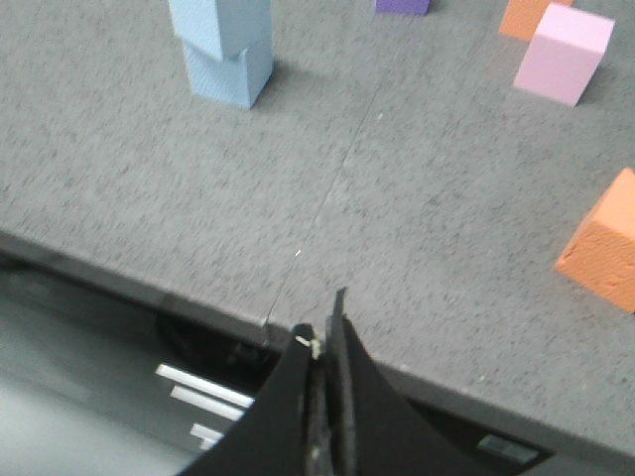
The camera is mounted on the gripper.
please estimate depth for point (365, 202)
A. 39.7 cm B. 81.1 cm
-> A. 39.7 cm
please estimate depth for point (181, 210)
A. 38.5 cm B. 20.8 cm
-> A. 38.5 cm
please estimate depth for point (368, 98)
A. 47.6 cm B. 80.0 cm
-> A. 47.6 cm
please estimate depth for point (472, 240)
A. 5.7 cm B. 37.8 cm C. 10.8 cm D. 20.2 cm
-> B. 37.8 cm
